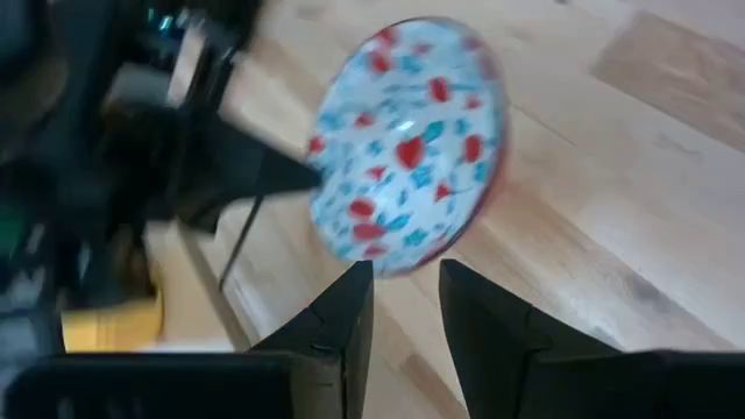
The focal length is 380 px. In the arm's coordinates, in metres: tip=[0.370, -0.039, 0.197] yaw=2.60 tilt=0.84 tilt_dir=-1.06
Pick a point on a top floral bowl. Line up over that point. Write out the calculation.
Top floral bowl: pixel (408, 143)
Spot straight below the gripper: (598, 246)
Error right in the picture ≈ -0.068 m
Error up in the picture ≈ 0.062 m
Picture right, in the arm's axes = (cos(yaw), sin(yaw)) = (cos(2.60), sin(2.60)) = (-0.857, 0.516)
Picture up, in the arm's axes = (-sin(yaw), cos(yaw)) = (-0.516, -0.857)
Move = error right × picture right + error up × picture up = -0.068 × (-0.857, 0.516) + 0.062 × (-0.516, -0.857) = (0.026, -0.088) m
New position = tip + move = (0.370, -0.039) + (0.026, -0.088) = (0.396, -0.127) m
Distance to move = √(0.026² + (-0.088)²) = 0.092 m
Lined up before the move (within 0.02 m)? 0.092 ≥ 0.02, so no
